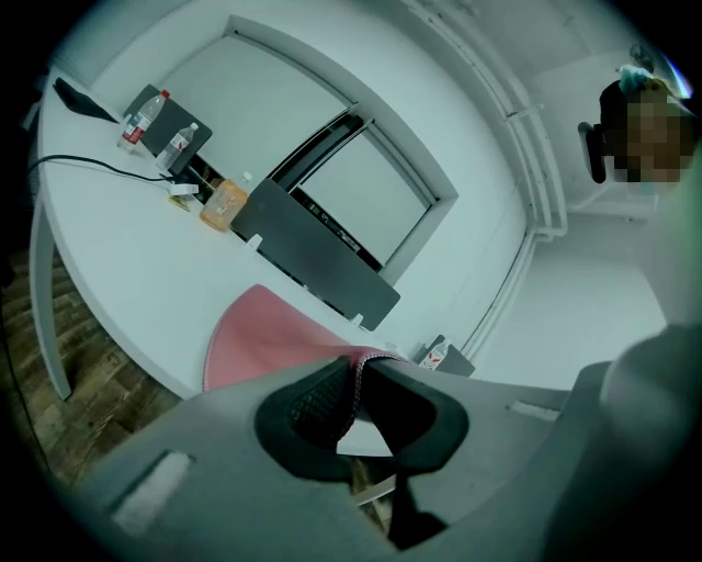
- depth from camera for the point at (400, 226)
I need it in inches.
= 40.1
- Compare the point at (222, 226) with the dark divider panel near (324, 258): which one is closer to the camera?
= point at (222, 226)
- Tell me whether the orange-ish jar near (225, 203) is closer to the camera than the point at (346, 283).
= Yes
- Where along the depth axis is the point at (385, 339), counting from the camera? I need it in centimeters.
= 91.4
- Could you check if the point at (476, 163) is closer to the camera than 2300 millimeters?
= Yes
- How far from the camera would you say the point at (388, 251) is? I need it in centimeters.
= 102.9
